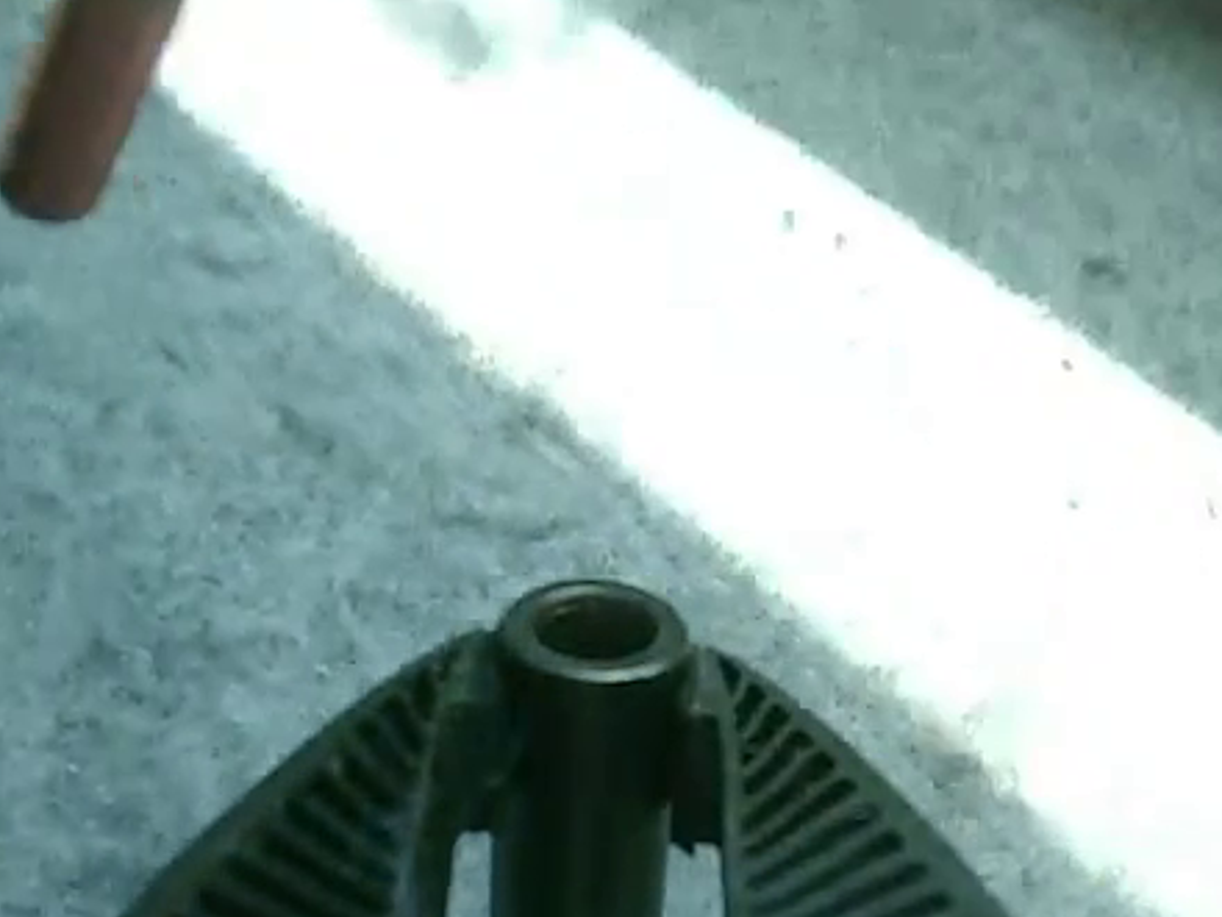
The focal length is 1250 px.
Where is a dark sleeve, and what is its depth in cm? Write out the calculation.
Pixel: (581, 762)
Opposite edges: (508, 778), (691, 773)
Apparent span = sqrt((691 - 508)**2 + (778 - 773)**2) = 183 px
Real span ~ 1.6 cm
Distance from the camera = focal length * real span / apparent span = 1250 * 1.6 / 183 = 10.9 cm
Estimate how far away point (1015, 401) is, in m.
0.27
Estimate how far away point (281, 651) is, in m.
0.23
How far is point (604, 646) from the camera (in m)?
0.12
